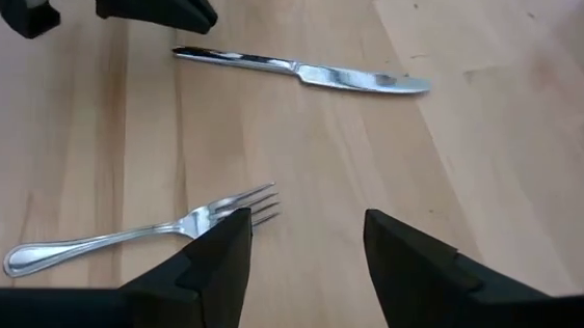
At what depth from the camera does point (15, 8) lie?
184 mm

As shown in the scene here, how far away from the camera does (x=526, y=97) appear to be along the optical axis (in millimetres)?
276

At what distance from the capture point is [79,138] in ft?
0.867

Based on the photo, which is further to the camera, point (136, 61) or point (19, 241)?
point (136, 61)

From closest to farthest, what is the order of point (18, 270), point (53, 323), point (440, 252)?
point (53, 323)
point (440, 252)
point (18, 270)

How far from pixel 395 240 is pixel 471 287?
0.94 inches

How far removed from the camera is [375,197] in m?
0.240

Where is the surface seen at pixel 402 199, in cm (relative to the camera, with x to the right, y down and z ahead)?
(7.7, 2.5, 23.9)

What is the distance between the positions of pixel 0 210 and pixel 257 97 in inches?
8.36

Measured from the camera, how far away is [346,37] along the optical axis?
12.13 inches

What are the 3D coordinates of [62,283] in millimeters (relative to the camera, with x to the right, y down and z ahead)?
(-152, 80, 216)

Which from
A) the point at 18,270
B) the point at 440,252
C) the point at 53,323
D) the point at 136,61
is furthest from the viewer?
the point at 136,61

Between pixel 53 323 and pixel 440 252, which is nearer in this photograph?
pixel 53 323

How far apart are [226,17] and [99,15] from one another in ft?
0.392

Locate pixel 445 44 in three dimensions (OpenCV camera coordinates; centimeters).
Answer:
(13.6, -10.7, 30.2)

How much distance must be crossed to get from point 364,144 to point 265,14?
0.167 metres

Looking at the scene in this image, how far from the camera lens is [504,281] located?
0.063 metres

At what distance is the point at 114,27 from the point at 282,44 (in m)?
0.167

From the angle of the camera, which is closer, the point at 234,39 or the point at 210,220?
the point at 210,220

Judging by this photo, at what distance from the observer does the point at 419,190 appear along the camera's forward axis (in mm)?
242

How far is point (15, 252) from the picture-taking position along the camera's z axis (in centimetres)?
22.4

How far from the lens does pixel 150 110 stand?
276 millimetres

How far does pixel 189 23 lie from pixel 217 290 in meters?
0.232
